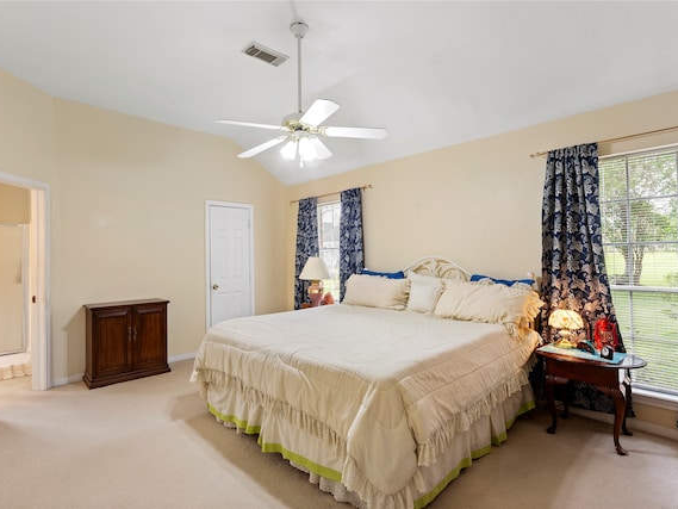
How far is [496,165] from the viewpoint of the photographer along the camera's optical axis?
3.61 metres

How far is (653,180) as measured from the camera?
2849 mm

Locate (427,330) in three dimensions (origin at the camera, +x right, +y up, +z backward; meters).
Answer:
(0.68, -0.59, -2.86)

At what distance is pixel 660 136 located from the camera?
277 cm

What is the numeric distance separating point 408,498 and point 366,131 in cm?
227

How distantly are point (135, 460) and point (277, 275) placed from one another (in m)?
3.63

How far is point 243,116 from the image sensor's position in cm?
437

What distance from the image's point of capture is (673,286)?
9.11 feet

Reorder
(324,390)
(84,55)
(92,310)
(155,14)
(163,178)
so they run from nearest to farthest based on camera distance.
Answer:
(324,390) → (155,14) → (84,55) → (92,310) → (163,178)

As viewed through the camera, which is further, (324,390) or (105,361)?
(105,361)

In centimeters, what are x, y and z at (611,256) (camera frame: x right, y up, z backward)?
(224, -2, -303)

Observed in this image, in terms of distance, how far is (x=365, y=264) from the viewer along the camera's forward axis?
4787 millimetres

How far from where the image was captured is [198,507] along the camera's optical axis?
2.03 meters

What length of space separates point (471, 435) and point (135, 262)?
4.05m

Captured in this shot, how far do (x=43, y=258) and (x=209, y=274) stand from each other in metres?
1.84

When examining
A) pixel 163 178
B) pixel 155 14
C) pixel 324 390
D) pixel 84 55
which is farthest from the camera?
pixel 163 178

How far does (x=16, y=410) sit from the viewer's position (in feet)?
10.6

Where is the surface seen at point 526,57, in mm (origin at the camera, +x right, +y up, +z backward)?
(1448, 1524, -2854)

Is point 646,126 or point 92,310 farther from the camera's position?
point 92,310

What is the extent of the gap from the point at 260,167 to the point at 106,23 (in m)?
3.02

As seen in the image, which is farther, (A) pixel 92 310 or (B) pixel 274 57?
(A) pixel 92 310

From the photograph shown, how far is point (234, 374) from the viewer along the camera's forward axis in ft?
8.92

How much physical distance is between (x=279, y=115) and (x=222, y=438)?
3.38 metres
